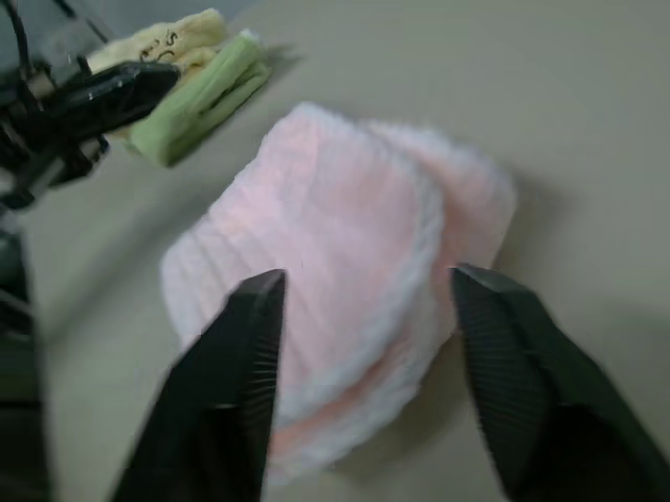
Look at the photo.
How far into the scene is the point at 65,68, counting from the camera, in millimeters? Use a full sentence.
The distance from the camera to the point at 65,68 is 234 mm.

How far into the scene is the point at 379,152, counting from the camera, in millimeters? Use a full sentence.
The distance from the camera to the point at 379,152 is 151 mm.

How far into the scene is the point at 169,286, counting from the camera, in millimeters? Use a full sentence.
The distance from the camera to the point at 169,286 is 213 mm.

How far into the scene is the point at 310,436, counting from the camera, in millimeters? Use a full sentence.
The distance from the camera to the point at 310,436 is 124 mm.

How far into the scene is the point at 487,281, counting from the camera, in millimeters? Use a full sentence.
The distance from the camera to the point at 487,281 is 85 mm.

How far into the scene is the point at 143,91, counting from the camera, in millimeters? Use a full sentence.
The distance from the camera to the point at 143,91 is 214 mm.

